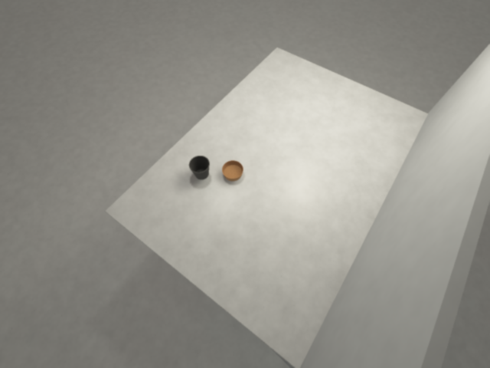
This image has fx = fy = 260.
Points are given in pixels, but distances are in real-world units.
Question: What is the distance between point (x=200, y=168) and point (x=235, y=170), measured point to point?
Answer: ~148mm

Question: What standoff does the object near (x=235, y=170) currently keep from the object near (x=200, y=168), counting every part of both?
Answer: ~51mm

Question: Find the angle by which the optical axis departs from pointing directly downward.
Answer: ~28 deg

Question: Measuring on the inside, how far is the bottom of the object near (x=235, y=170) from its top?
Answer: ~26mm

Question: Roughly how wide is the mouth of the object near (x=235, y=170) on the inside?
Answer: ~84mm

